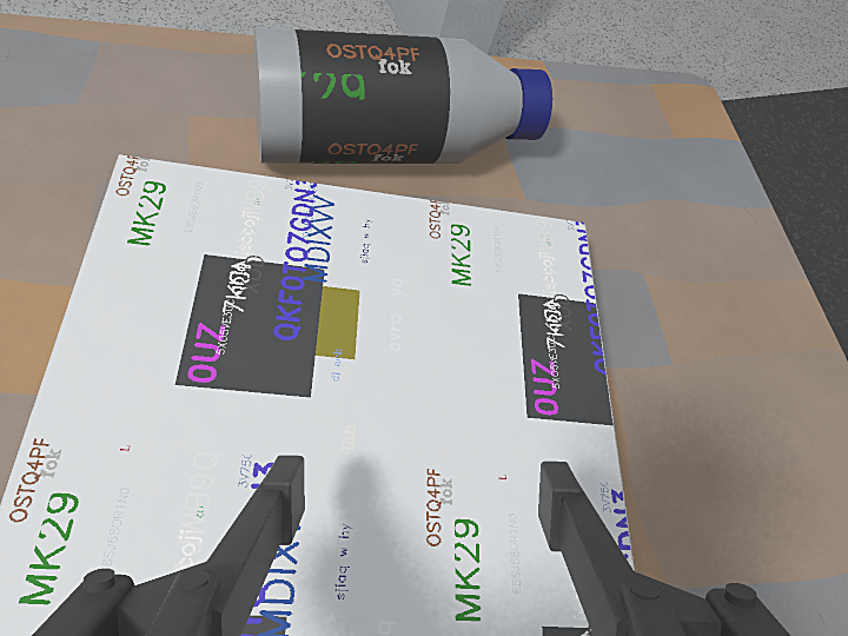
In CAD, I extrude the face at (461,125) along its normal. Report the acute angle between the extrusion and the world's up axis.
67 deg
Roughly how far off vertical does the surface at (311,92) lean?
47 deg
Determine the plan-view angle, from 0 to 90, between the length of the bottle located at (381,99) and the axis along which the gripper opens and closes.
12 deg
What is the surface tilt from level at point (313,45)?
1 deg
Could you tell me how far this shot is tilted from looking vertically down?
33 deg
